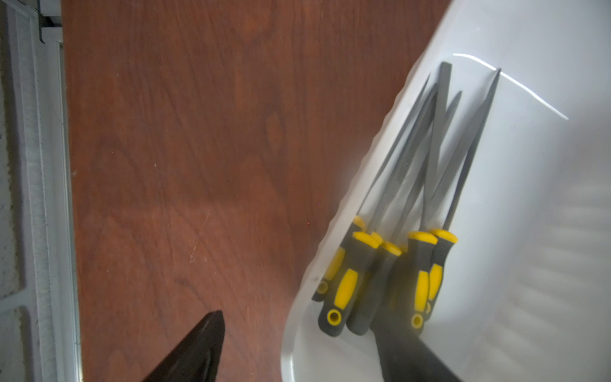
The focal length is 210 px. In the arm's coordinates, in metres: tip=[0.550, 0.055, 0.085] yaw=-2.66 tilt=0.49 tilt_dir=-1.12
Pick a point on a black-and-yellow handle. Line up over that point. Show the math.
Black-and-yellow handle: at (340, 296)
Going straight down, the gripper lands at: (301, 264)
Offset right in the image ≈ 0.025 m
Offset up in the image ≈ -0.012 m
Image right, in the arm's axes = (cos(yaw), sin(yaw)) = (cos(-2.66), sin(-2.66)) = (-0.886, -0.463)
Image up, in the arm's axes = (-sin(yaw), cos(yaw)) = (0.463, -0.886)
Move = offset right × image right + offset up × image up = 0.025 × (-0.886, -0.463) + (-0.012) × (0.463, -0.886) = (-0.028, -0.001) m
Goal = tip + move = (0.550, 0.055) + (-0.028, -0.001) = (0.522, 0.054) m
Length of the move = √((-0.028)² + (-0.001)²) = 0.028 m
Lined up already (within 0.02 m)? 0.028 ≥ 0.02, so no
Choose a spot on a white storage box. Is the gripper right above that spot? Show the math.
White storage box: at (520, 321)
Going straight down, the gripper lands at: (301, 264)
Offset right in the image ≈ 0.167 m
Offset up in the image ≈ -0.040 m
Image right, in the arm's axes = (cos(yaw), sin(yaw)) = (cos(-2.66), sin(-2.66)) = (-0.886, -0.463)
Image up, in the arm's axes = (-sin(yaw), cos(yaw)) = (0.463, -0.886)
Move = offset right × image right + offset up × image up = 0.167 × (-0.886, -0.463) + (-0.040) × (0.463, -0.886) = (-0.166, -0.042) m
Goal = tip + move = (0.550, 0.055) + (-0.166, -0.042) = (0.384, 0.013) m
Length of the move = √((-0.166)² + (-0.042)²) = 0.171 m
Lined up (within 0.02 m)? 0.171 ≥ 0.02, so no
